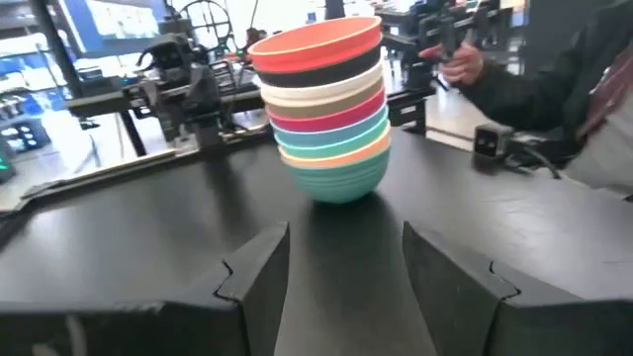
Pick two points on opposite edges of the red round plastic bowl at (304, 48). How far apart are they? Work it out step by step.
True span ≈ 13.4 cm
Opposite edges: (252, 60), (379, 30)
Span in the image = √((379 − 252)² + (60 − 30)²) = 130 px
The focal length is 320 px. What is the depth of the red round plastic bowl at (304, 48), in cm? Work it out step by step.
Depth = focal length × true span ÷ span in the image = 320 × 13.4 ÷ 130 = 33.0 cm
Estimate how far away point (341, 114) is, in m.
0.34
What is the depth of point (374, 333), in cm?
25.1
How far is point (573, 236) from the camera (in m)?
0.31
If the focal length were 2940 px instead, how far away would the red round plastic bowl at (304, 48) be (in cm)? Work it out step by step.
Depth = focal length × true span ÷ span in the image = 2940 × 13.4 ÷ 130 = 303.0 cm
